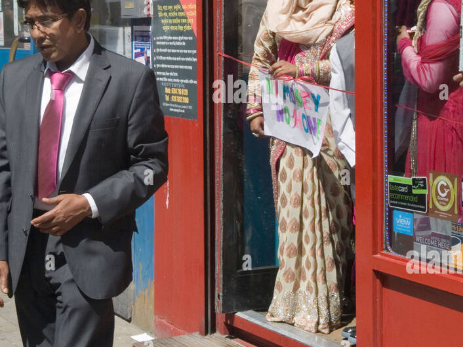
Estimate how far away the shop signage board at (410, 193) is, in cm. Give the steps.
Opposite edges: (387, 193), (427, 193)
True size: about 15.9 cm
Size in pixels = 427 - 387 = 40 px
Focal length: about 910 px
Depth = focal length * true size / size in pixels = 910 * 15.9 / 40 = 361.7 cm
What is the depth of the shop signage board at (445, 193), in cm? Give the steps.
Opposite edges: (443, 172), (443, 218)
True size: about 17.7 cm
Size in pixels = 218 - 172 = 46 px
Depth = focal length * true size / size in pixels = 910 * 17.7 / 46 = 350.2 cm
